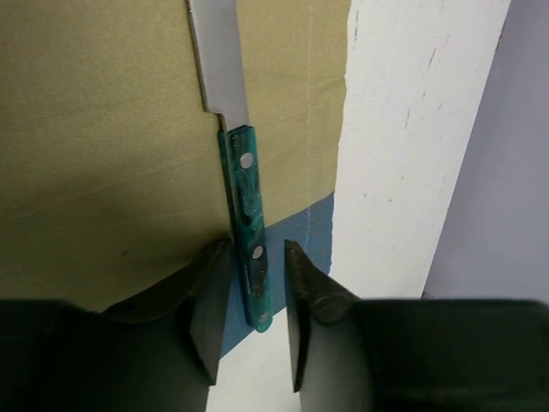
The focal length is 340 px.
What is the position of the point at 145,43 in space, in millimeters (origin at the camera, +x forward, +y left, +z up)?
(92, 34, 46)

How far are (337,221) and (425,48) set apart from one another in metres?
0.13

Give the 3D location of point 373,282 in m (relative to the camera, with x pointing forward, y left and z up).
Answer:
(0.332, -0.104, -0.073)

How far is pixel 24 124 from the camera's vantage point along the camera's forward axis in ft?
0.26

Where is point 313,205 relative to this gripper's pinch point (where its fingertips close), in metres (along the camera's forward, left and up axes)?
(0.041, -0.031, 0.019)

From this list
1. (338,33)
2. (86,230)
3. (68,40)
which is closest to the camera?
(68,40)

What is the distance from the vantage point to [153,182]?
0.11 meters

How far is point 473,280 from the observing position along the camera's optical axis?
531 millimetres

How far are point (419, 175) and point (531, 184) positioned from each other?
0.697ft

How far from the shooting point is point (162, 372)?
63 mm

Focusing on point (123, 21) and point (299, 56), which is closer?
point (123, 21)

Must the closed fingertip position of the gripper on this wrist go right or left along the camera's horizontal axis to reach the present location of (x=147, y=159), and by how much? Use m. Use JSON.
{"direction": "left", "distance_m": 0.033}

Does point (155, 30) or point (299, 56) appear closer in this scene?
point (155, 30)

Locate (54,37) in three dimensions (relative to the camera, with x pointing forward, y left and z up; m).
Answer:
(0.077, 0.050, 0.040)

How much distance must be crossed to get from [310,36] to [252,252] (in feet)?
0.31

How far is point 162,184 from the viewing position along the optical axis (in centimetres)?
11.4

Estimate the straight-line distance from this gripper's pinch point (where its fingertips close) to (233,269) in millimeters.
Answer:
18

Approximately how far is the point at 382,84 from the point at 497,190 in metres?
0.34

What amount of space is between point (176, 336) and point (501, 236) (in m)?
0.53

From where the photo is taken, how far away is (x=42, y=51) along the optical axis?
3.03 inches

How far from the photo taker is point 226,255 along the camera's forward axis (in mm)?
128

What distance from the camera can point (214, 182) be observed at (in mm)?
130

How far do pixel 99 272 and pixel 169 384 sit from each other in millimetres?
57

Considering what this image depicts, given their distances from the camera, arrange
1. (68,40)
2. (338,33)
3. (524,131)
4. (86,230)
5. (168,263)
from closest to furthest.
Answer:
(68,40), (86,230), (168,263), (338,33), (524,131)

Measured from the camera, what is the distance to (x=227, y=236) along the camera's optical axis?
0.484ft

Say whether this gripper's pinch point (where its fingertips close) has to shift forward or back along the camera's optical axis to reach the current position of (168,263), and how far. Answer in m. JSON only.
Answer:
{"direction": "back", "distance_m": 0.021}

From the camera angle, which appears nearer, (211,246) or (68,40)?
(68,40)
